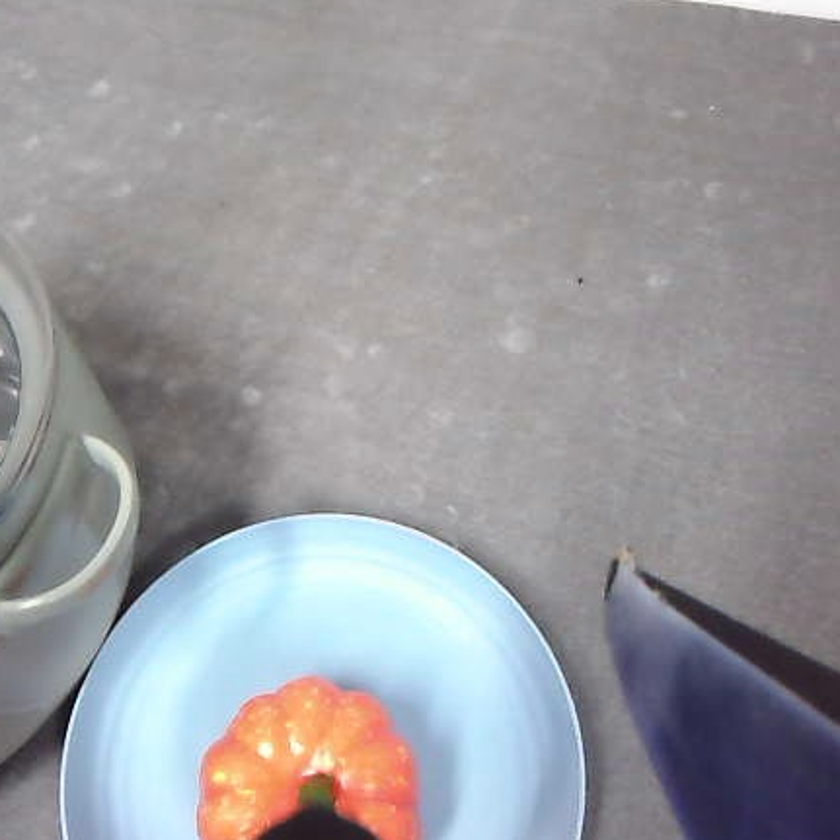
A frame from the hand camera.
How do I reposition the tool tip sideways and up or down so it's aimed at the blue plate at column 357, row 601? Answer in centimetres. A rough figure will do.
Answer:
3 cm to the right, 15 cm down
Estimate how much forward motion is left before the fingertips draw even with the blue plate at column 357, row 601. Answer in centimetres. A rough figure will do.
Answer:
about 22 cm
